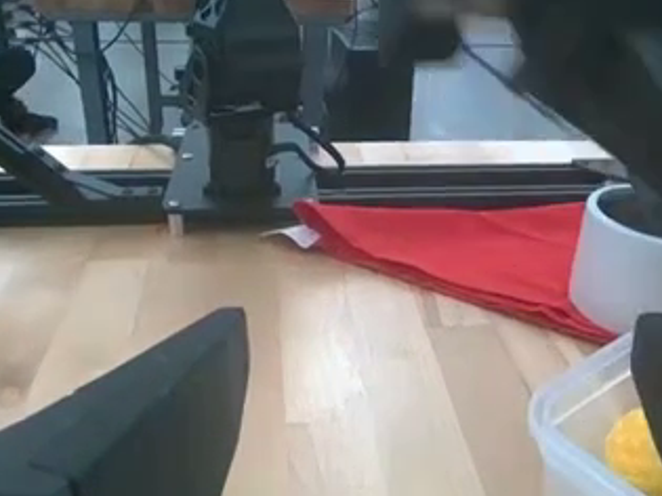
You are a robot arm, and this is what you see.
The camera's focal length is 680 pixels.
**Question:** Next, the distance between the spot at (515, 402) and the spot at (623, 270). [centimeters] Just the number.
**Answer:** 11

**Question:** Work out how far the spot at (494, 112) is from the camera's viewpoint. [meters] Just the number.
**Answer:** 3.41

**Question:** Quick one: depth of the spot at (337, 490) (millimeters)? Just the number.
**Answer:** 335

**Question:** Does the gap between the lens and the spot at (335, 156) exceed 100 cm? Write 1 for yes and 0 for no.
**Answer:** 0

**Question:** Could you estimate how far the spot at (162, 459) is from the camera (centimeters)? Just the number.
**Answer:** 8

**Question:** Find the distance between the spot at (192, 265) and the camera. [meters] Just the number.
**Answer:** 0.52

